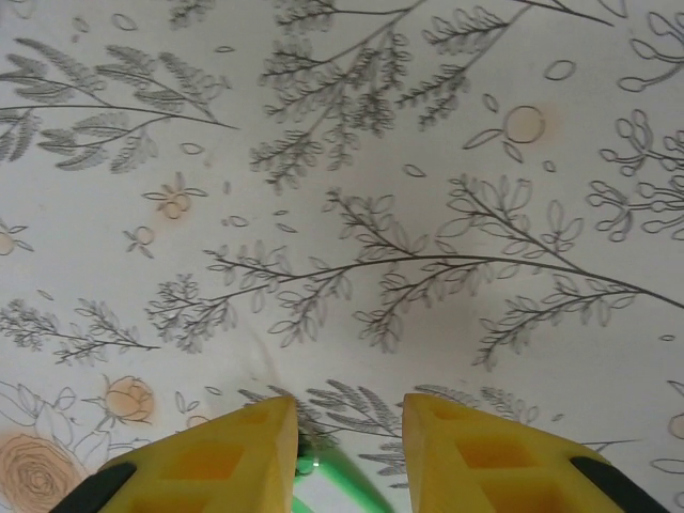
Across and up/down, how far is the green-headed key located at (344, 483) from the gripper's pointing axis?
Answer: Left: 0.1 centimeters / down: 4.4 centimeters.
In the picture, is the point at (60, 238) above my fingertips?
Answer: Yes.
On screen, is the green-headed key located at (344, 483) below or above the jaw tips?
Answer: Below.
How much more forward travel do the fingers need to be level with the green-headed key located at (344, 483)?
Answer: 1.5 centimeters.
